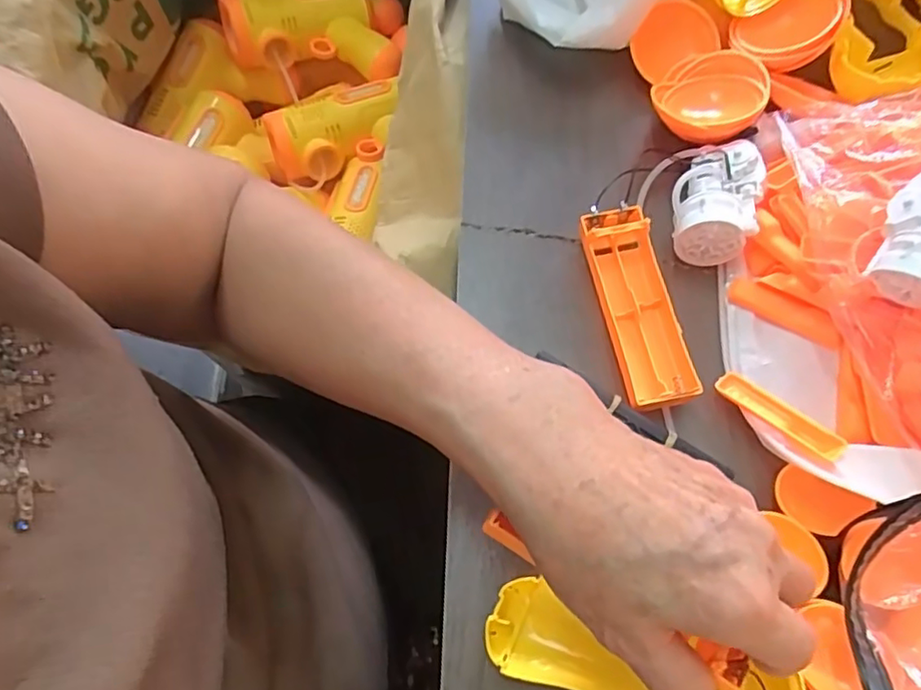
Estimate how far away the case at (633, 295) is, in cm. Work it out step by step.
Edges: (604, 211), (668, 409)
Physical size ≈ 10.8 cm
Apparent size = √((668 - 604)² + (409 - 211)²) = 208 px
Focal length ≈ 600 px
Depth = focal length · physical size / apparent size = 600 · 10.8 / 208 = 31.2 cm
